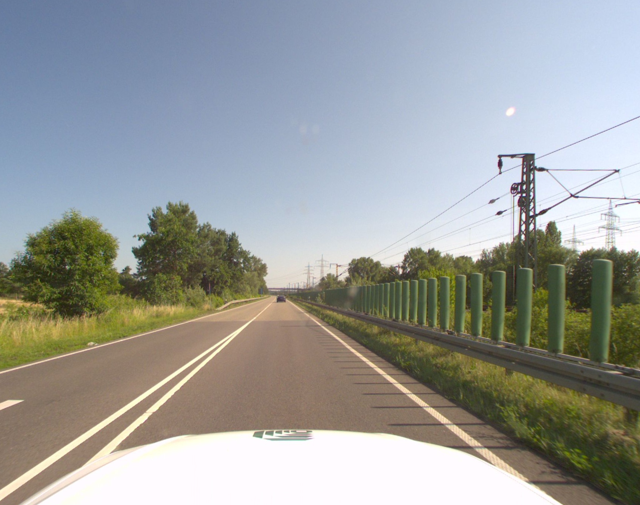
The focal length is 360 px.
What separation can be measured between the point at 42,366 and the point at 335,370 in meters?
6.51

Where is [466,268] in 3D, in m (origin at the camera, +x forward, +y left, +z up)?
(78.25, -29.34, -3.63)

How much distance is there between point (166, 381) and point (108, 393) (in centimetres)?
99

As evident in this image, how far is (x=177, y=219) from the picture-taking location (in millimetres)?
31523

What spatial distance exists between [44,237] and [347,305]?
49.7 ft

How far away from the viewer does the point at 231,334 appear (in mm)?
13412

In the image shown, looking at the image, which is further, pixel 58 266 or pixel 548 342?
pixel 58 266

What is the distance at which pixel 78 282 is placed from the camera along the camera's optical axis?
613 inches

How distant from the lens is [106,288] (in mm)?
18130

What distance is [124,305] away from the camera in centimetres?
2146

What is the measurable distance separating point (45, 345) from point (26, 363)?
2941mm

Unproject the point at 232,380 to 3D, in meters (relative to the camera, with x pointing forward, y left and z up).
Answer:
(6.20, 1.58, -2.27)

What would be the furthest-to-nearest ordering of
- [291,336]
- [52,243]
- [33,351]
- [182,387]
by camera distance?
[52,243], [291,336], [33,351], [182,387]

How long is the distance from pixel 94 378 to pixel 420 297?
312 inches

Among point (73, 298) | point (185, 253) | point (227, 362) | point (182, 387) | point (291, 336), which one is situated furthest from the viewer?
point (185, 253)

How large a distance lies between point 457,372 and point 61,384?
7002 mm

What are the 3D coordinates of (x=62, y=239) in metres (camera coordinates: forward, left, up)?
(16.11, 12.25, 0.64)

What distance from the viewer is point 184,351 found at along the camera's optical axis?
369 inches

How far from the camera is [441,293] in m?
8.69

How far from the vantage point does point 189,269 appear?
36012 millimetres

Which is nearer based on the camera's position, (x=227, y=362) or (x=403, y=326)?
(x=227, y=362)

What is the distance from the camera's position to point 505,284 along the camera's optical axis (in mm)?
6708

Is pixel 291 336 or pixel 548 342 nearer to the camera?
pixel 548 342
